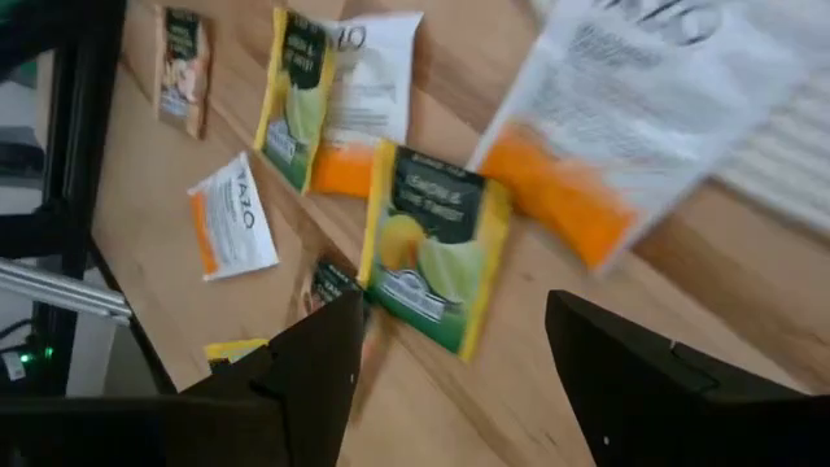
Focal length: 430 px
Gripper fixed: must the blurred white-orange sachet seen at (610, 105) move left to align with it? Reply YES or NO.
Answer:
YES
To bring the blurred white-orange sachet seen at (610, 105) to the green-yellow sachet seen at (428, 247), is the motion to the right or to the left in the image?
Answer:
left
To head to the green-yellow sachet seen at (428, 247), should the blurred white-orange sachet seen at (610, 105) move down or up in the image?
Answer:
down
